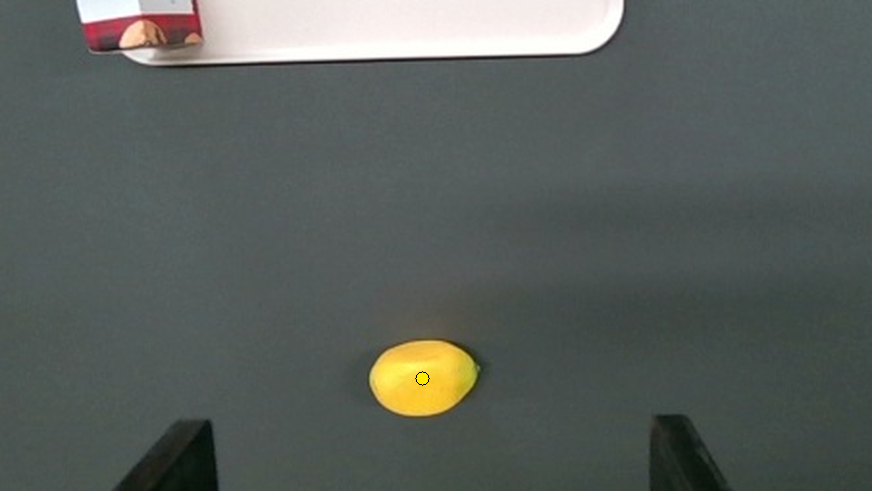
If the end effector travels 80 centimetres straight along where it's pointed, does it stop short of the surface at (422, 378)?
Nope.
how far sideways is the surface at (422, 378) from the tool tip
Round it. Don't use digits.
Three centimetres left.
